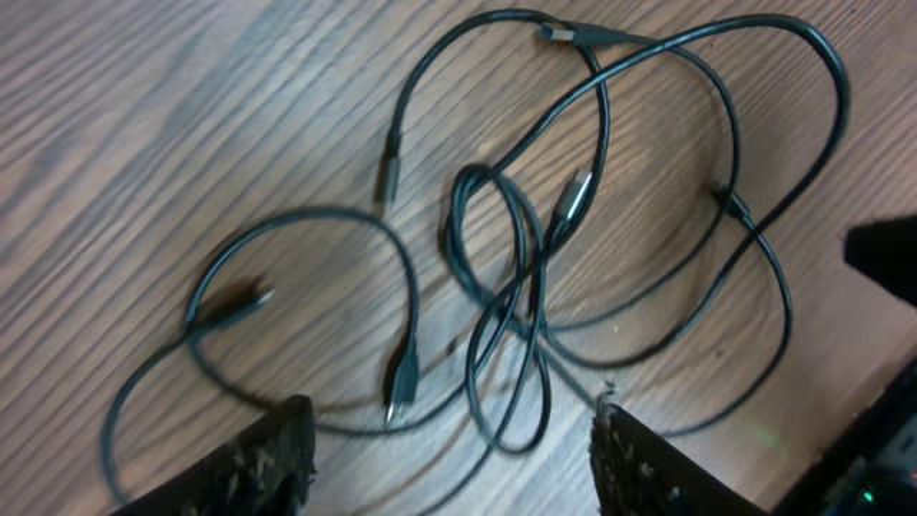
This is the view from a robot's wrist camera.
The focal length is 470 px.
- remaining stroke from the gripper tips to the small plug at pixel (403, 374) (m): 0.128
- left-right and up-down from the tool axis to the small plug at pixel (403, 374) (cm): left 3.0, down 9.5
